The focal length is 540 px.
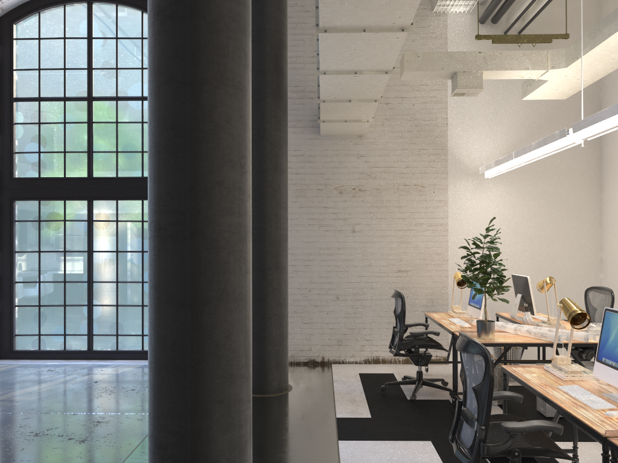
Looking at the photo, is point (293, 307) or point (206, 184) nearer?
point (206, 184)

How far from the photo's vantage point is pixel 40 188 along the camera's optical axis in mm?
7376

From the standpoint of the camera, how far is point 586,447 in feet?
13.6

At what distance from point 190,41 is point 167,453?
1.96 metres

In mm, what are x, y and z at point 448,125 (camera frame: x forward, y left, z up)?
(6996, -1827, 1493)

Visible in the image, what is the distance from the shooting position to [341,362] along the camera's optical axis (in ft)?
23.0

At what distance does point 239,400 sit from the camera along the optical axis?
8.64 feet

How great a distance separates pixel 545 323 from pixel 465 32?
393cm

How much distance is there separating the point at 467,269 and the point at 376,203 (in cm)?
239

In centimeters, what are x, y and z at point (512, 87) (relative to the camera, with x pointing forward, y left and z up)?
(698, -265, 199)

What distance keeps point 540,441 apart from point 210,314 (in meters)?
2.02

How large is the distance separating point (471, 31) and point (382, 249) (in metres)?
3.08

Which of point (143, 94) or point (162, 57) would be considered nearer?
point (162, 57)

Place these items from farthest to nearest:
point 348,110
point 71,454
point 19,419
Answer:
point 348,110 → point 19,419 → point 71,454

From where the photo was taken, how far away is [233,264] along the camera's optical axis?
2610 millimetres

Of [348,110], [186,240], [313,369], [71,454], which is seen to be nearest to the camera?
[186,240]

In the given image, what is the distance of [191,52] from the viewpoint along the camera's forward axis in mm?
2530

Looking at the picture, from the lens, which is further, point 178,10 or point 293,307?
point 293,307

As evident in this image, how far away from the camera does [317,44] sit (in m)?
4.40

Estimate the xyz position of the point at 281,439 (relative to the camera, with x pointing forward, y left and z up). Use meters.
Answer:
(4.34, 0.22, -1.62)

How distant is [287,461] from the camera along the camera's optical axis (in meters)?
3.91

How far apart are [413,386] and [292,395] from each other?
1.37 metres

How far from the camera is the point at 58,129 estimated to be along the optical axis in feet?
24.4
